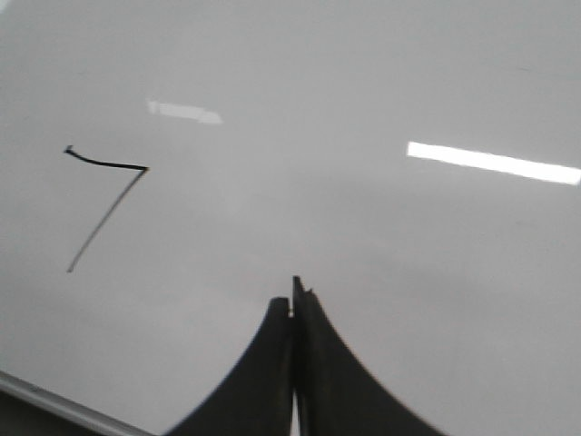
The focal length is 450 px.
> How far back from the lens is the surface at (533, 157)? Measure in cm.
29.2 cm.
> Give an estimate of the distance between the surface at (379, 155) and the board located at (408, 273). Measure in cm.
8.7 cm.
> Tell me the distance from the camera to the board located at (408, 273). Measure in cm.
32.1 cm.
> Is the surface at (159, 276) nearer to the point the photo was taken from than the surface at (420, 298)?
No.
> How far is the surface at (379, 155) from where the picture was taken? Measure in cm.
32.3 cm.
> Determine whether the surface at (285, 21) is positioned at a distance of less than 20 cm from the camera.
No.
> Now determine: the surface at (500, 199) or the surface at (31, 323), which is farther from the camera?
The surface at (31, 323).
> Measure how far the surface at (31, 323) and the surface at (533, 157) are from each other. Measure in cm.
45.6 cm.
